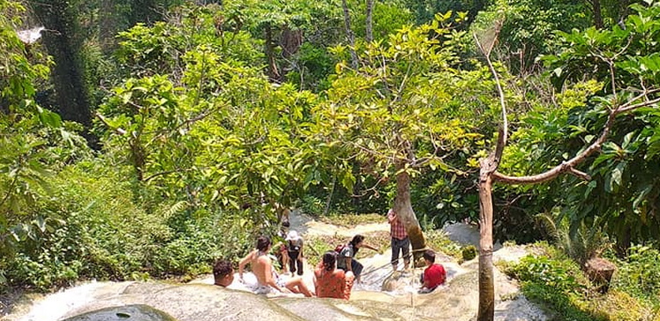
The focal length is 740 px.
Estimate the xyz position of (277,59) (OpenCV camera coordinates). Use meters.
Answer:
(-1.75, -3.47, 25.84)

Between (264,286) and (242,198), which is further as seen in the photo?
(242,198)

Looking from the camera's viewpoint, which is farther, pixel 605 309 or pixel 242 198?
pixel 242 198

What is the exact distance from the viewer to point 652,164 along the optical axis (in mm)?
6961

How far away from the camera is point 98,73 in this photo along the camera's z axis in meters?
30.9

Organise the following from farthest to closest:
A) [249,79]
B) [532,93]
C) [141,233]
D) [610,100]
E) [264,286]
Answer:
1. [532,93]
2. [249,79]
3. [141,233]
4. [264,286]
5. [610,100]

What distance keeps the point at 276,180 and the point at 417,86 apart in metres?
2.53

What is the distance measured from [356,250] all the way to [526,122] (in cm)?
329

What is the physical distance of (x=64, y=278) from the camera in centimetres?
934

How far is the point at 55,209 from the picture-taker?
9833 millimetres

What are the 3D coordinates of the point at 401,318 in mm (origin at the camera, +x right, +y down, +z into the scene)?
(820, 1788, 8448)

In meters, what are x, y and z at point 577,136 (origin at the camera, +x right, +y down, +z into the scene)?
(2.67, -0.25, 7.81)

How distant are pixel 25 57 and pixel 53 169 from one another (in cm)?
340

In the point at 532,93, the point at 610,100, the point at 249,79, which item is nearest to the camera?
the point at 610,100

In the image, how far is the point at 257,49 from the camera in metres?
23.0

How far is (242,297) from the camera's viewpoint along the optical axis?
713 cm

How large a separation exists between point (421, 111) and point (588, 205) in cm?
336

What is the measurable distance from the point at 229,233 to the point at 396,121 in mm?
3078

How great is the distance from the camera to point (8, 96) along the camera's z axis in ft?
25.2

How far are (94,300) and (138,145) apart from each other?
4376 mm

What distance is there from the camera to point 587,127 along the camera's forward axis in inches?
299

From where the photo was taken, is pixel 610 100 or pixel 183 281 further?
pixel 183 281

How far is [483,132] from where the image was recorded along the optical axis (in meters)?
16.7
